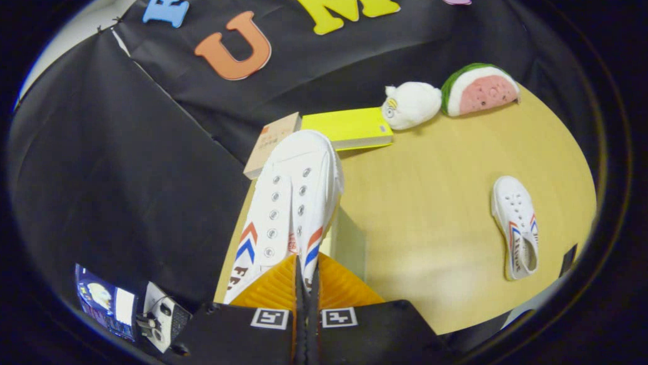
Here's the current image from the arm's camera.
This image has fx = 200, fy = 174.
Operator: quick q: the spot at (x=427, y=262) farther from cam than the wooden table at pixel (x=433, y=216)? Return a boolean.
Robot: False
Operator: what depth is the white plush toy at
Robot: In this image, the depth of the white plush toy is roughly 48.3 centimetres.
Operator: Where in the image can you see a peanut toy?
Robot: I can't spot any peanut toy.
